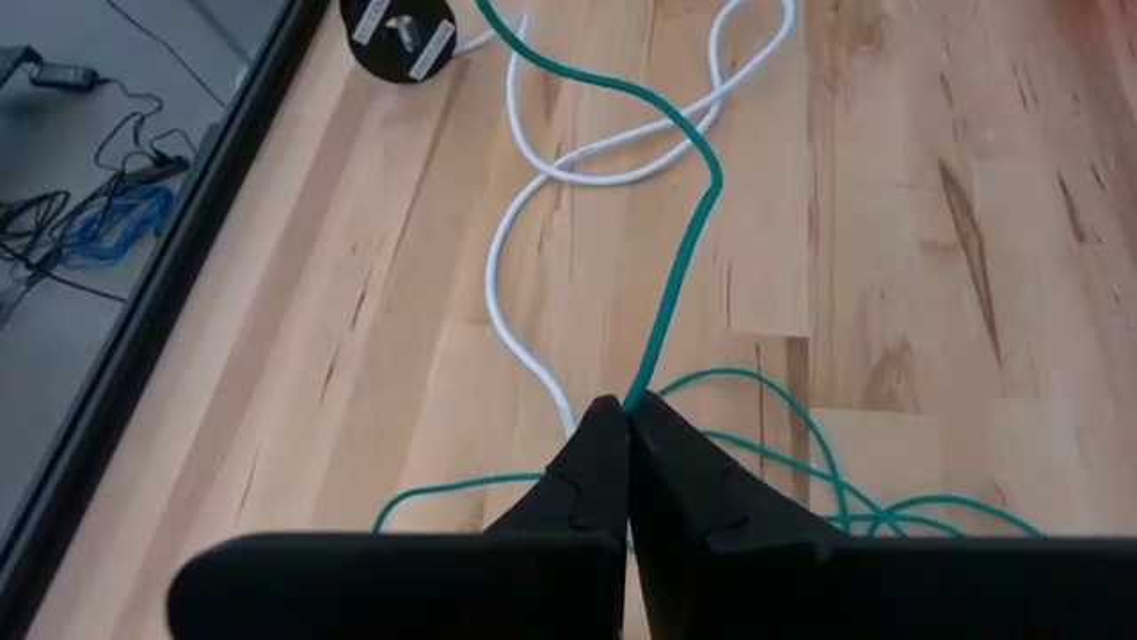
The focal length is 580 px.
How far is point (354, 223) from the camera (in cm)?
34.4
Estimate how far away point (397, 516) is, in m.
0.257
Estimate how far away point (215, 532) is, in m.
0.277
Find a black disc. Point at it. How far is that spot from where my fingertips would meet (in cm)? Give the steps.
Where the fingertips would meet: at (626, 426), depth ~ 11.0 cm
Black disc: at (400, 29), depth ~ 35.3 cm
Forward = object depth - fingertip depth = 35.3 - 11.0 = 24.3 cm
Right of the fingertips ~ -11.7 cm
Down from the fingertips ~ -20.2 cm
Straight-line distance = sqrt(forward**2 + right**2 + down**2) = sqrt(24.3**2 + (-11.7)**2 + (-20.2)**2) = 33.7 cm
